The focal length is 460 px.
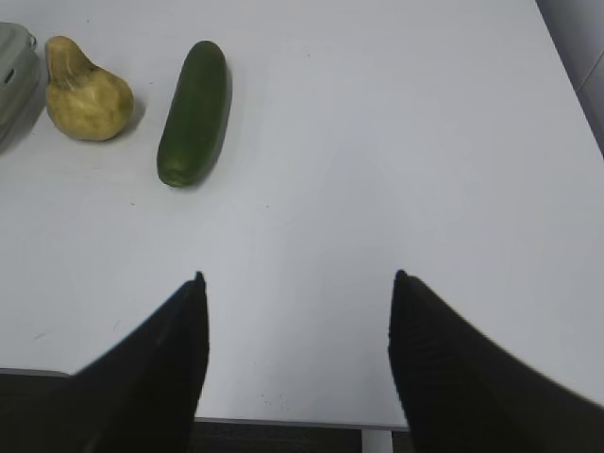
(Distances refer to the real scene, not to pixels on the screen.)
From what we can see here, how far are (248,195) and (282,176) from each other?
0.037m

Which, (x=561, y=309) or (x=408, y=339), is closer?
(x=408, y=339)

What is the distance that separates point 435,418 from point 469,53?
50.9 centimetres

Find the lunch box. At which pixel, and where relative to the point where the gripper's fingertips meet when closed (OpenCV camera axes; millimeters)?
(13, 81), offset (-253, -137, 287)

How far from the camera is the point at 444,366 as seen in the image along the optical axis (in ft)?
0.271

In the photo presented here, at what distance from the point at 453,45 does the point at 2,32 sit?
45.6cm

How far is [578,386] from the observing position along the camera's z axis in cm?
32.0

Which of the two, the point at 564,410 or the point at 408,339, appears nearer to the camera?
the point at 564,410

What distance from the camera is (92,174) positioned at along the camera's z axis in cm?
41.1

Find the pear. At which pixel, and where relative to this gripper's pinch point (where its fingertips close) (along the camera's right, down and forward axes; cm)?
(87, 97), offset (-18.0, -11.9, 26.8)

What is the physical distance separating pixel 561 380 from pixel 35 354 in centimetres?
36.3

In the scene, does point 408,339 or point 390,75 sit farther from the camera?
point 390,75

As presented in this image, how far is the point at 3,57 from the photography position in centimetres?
40.7

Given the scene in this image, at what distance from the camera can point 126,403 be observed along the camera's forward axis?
0.229ft

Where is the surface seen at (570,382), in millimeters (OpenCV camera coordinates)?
(184, 120, 322)

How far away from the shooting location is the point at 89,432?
2.43 inches

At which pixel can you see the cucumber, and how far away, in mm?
[192, 111], 403 mm

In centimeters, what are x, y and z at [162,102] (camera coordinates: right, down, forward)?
(-14.1, -10.7, 46.5)

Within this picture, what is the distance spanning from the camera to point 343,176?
16.47 inches

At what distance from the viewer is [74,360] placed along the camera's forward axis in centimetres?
32.1
